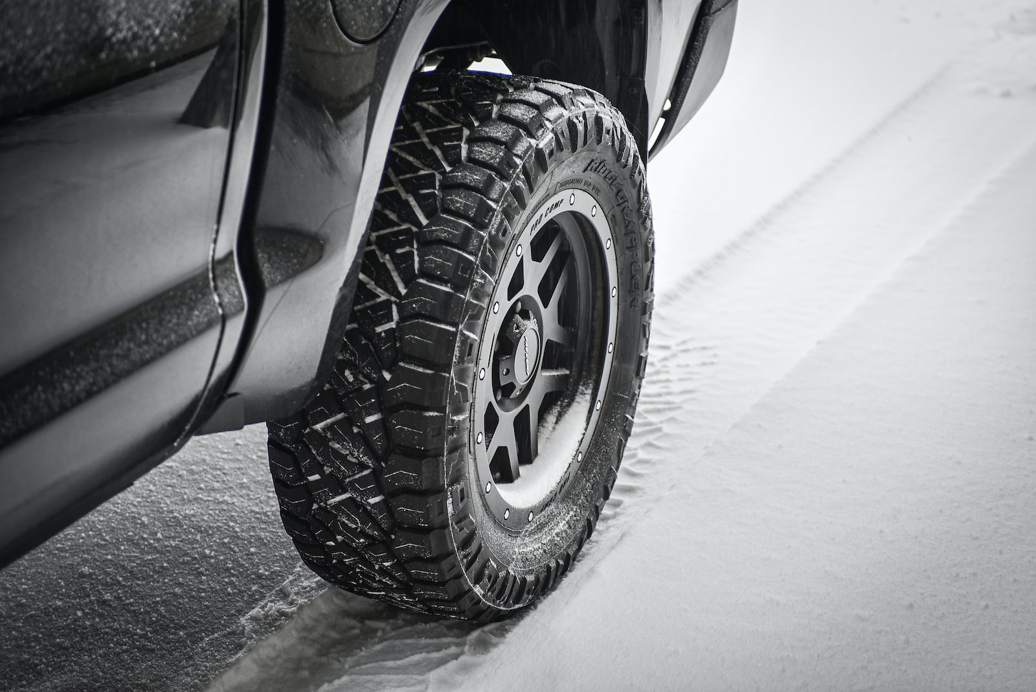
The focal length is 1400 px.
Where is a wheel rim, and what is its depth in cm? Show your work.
Location: (544, 356)
Edge pixels: (510, 527), (578, 192)
Span in pixels = sqrt((578 - 510)^2 + (527 - 192)^2) = 342 px
Physical span: about 47.0 cm
Distance = focal length * physical span / span in pixels = 1400 * 47.0 / 342 = 192.4 cm
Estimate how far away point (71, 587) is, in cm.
193.4
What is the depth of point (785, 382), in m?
2.503
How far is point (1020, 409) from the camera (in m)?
2.376
